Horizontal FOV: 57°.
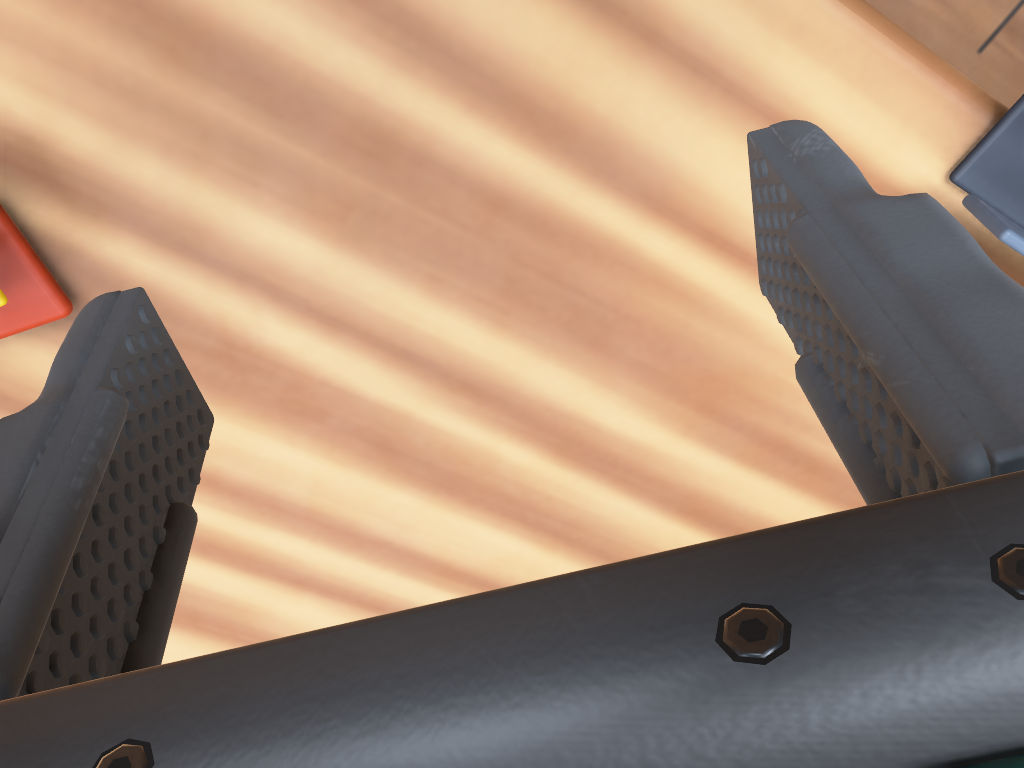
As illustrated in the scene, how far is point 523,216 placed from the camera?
1.156ft

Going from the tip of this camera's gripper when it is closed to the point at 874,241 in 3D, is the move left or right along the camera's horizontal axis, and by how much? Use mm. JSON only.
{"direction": "right", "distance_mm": 50}

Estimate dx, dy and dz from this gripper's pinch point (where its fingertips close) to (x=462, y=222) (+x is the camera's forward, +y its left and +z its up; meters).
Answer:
(0.199, 0.010, 0.044)

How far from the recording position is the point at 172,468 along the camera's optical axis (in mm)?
141

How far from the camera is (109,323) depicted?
0.14m

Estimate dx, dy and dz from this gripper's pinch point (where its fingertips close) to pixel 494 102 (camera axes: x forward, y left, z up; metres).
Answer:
(0.173, -0.002, 0.081)

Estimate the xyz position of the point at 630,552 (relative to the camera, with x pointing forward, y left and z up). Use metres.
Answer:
(0.468, -0.059, -0.083)

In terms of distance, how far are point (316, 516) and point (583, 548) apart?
0.425ft

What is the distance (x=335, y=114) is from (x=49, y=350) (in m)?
0.15

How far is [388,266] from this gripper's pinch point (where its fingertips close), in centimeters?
21.3

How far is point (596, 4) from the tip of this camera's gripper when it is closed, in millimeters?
193

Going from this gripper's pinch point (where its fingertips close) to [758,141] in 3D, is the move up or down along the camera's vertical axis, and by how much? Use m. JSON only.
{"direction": "up", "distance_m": 0.019}

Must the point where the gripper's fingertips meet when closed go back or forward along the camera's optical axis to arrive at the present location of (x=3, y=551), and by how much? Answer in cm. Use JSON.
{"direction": "back", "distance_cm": 5.0}

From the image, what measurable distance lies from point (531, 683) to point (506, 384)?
33.8 centimetres

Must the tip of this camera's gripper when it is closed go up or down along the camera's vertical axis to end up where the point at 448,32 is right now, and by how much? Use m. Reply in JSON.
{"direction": "up", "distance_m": 0.099}

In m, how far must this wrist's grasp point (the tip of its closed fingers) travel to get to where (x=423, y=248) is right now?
0.21

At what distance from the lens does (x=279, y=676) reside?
6.7 cm

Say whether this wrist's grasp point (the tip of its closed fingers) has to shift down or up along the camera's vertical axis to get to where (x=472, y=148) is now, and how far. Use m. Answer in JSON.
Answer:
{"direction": "up", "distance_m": 0.067}

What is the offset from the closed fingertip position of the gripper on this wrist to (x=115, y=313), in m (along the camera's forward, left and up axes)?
(-0.011, 0.051, -0.005)

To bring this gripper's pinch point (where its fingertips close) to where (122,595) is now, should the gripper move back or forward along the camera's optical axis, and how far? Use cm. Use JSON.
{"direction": "back", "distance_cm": 3.3}
